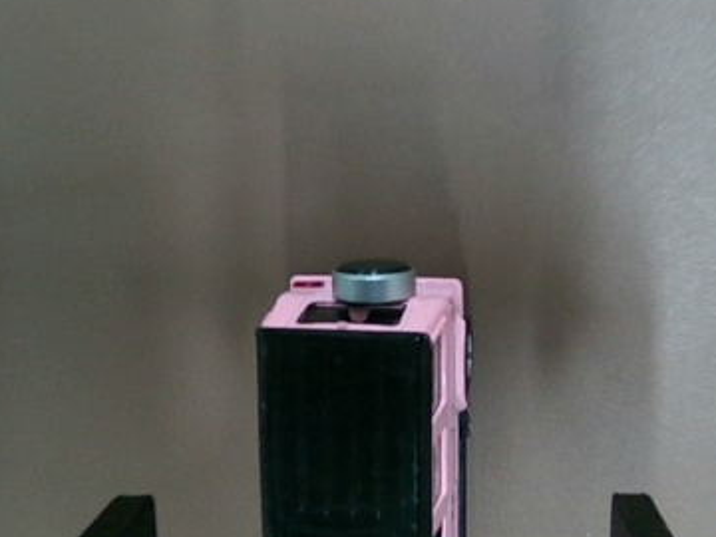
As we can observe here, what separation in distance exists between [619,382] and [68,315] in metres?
0.17

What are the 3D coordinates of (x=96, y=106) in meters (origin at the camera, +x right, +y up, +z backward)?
(-0.081, 0.051, -0.246)

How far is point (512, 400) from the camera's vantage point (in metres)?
0.23

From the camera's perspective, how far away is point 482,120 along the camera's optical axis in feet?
0.72

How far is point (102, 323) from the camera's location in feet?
0.85

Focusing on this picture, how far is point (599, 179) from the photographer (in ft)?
0.71

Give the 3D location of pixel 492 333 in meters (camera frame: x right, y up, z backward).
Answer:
(0.041, -0.019, -0.231)

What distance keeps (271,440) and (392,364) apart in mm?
36

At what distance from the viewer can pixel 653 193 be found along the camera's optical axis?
21.3 centimetres

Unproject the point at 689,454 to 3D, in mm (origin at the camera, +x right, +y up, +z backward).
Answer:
(98, -55, -222)

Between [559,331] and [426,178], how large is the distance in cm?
6.0

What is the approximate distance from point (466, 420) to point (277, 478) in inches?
2.49

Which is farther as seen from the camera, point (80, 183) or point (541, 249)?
point (80, 183)

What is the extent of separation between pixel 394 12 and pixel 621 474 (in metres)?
0.15

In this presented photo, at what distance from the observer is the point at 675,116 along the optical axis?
0.21 meters

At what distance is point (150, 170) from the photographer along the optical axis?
0.806 ft

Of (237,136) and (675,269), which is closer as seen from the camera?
(675,269)

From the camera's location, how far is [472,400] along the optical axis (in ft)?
0.77

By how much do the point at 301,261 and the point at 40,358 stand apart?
95mm

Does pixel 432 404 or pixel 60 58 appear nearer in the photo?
pixel 432 404

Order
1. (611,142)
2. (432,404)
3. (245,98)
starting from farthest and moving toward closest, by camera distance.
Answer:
(245,98)
(611,142)
(432,404)

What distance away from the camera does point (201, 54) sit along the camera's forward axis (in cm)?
23.6

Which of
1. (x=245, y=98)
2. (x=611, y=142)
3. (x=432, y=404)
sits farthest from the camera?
(x=245, y=98)
